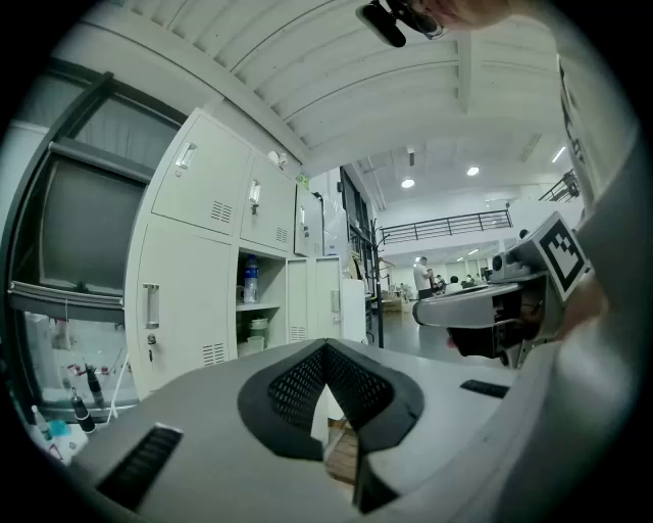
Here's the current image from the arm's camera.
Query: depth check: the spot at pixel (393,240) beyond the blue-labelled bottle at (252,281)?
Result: yep
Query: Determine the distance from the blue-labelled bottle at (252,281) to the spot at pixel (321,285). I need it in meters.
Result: approx. 0.319 m
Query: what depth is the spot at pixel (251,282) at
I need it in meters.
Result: approx. 0.661 m
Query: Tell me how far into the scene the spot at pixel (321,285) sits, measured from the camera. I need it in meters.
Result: approx. 0.675 m
